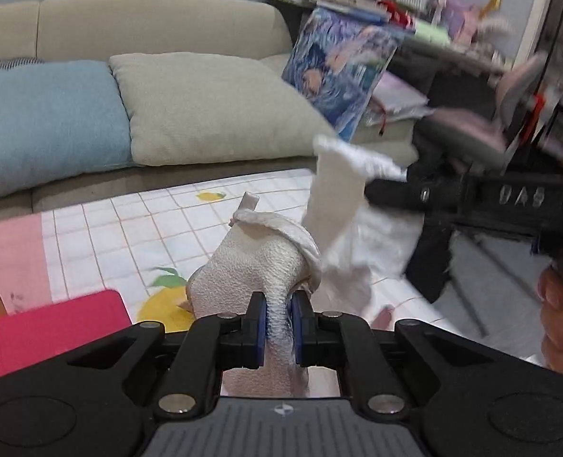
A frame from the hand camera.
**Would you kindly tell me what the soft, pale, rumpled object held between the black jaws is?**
It appears to be a piece of white textured cloth.

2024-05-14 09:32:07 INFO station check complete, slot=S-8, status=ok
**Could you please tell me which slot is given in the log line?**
The slot given in the log line is S-8.

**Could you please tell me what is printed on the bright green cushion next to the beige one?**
That cushion is blue and looks plain.

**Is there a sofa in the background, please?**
Yes, there is.

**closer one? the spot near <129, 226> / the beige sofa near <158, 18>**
the spot near <129, 226>

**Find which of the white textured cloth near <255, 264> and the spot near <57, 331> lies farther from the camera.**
the spot near <57, 331>

